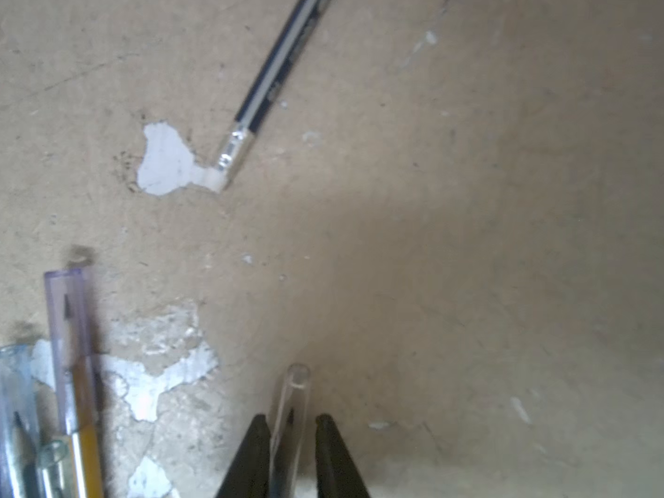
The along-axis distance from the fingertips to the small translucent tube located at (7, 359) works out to 1.0 centimeters.
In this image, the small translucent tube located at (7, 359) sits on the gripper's left.
